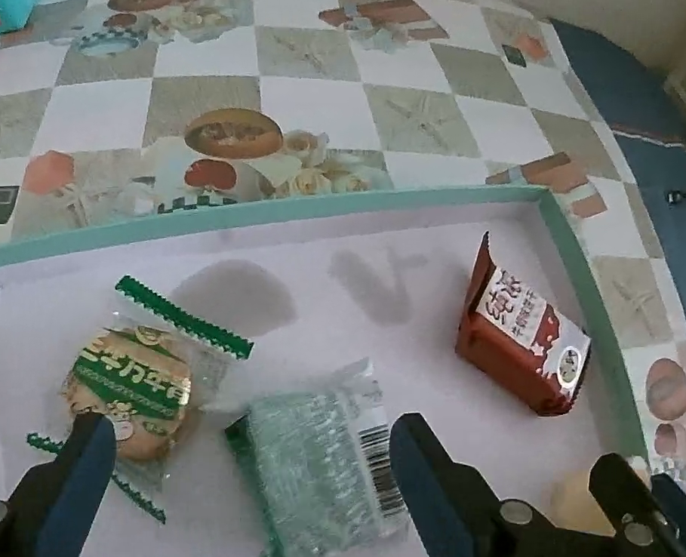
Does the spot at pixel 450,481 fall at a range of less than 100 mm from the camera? yes
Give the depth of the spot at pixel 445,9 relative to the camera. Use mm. approximately 347 mm
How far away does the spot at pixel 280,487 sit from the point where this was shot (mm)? approximately 143 mm
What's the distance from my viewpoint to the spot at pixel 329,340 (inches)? approximately 7.8 in
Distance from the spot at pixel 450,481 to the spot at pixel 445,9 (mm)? approximately 383 mm
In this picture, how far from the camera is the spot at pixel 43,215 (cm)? approximately 19.5 cm
